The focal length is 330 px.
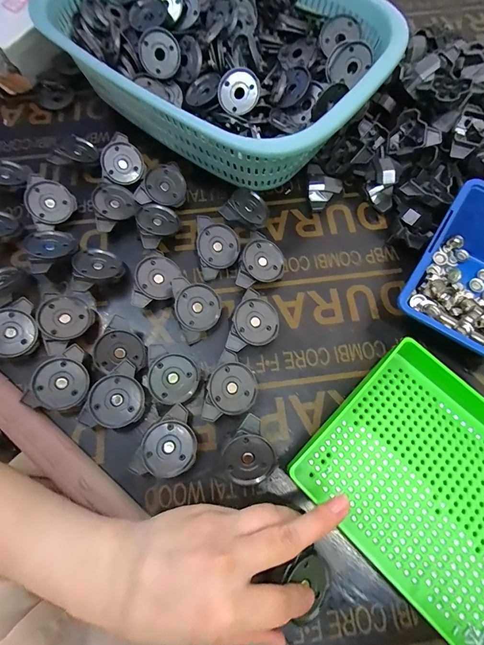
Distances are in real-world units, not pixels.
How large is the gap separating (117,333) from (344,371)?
205mm

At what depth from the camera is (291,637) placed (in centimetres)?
23.4

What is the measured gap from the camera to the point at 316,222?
0.351 metres

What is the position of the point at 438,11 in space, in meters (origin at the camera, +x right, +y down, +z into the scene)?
(0.271, -0.428, 0.450)

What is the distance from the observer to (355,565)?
24.6 centimetres

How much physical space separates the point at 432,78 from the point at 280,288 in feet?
0.887

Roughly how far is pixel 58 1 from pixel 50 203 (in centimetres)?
20.7

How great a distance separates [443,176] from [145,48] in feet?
1.137

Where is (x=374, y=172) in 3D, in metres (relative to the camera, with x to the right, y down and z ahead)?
(0.136, -0.154, 0.335)

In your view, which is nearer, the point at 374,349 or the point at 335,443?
the point at 335,443

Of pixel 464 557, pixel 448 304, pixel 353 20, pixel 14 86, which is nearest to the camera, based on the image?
pixel 464 557

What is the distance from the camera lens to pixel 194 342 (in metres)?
0.307

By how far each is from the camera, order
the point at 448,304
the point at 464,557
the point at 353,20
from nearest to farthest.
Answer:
the point at 464,557 < the point at 448,304 < the point at 353,20

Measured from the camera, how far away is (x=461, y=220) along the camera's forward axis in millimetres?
340

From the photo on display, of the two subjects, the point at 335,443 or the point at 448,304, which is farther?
the point at 448,304

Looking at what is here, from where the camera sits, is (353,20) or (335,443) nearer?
(335,443)

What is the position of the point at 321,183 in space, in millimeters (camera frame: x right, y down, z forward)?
(84, -148, 348)

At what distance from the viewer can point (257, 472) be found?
0.853 feet

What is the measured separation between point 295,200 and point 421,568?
343 millimetres

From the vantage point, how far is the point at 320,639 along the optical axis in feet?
0.772

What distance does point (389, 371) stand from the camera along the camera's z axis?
28.7 cm

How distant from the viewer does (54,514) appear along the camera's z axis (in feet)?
0.799

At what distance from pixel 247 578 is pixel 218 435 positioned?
11.2 centimetres
